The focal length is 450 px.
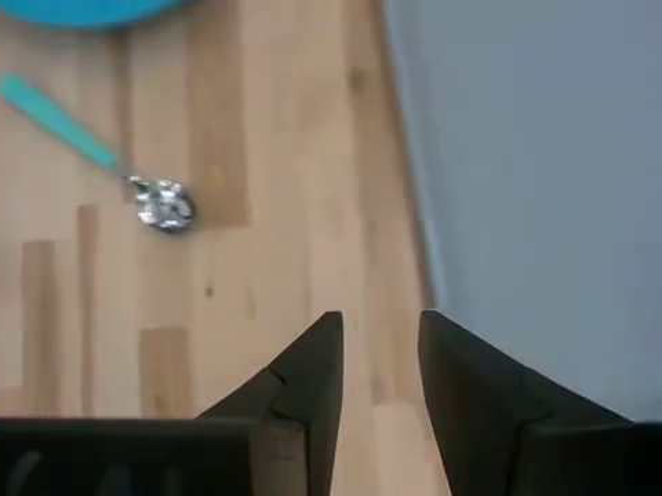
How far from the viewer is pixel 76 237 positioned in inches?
14.06

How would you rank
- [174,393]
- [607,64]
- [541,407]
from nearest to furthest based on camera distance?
[541,407]
[174,393]
[607,64]

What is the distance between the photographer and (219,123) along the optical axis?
0.37 meters

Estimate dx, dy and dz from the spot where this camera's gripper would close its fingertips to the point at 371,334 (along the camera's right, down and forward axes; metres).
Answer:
(0.020, 0.049, 0.250)

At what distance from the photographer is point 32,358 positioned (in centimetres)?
34.7

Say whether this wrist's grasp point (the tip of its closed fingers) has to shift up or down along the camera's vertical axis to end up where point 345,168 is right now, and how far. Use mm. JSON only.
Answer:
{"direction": "up", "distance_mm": 85}

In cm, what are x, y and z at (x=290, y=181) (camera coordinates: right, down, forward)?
(-3.3, -5.4, 36.8)

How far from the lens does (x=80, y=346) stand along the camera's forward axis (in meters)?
0.35

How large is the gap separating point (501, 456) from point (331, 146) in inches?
12.97

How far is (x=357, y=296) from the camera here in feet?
1.18

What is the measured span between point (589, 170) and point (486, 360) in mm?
367

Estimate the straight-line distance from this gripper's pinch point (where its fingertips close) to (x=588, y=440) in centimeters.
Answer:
6.6

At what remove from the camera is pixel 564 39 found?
1.273 ft

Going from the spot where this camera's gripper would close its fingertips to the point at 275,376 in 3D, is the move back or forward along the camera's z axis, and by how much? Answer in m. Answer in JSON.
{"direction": "back", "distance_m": 0.037}

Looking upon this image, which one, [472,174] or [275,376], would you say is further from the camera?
[472,174]

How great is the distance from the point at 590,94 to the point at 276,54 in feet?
0.90

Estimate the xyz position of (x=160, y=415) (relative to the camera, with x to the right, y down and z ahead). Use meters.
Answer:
(-0.132, 0.130, 0.347)

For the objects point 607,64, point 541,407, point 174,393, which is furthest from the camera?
point 607,64

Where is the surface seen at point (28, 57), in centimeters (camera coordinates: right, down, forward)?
(-24.8, -15.6, 37.0)

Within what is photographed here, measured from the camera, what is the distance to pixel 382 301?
361 mm

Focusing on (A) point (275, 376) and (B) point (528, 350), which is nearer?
(A) point (275, 376)

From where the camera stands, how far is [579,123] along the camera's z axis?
0.38m

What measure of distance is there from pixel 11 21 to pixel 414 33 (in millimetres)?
334

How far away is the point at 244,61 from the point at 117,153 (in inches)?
5.07

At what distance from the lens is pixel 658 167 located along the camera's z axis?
0.38m

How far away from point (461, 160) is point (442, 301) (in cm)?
12.1

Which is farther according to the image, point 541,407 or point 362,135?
point 362,135
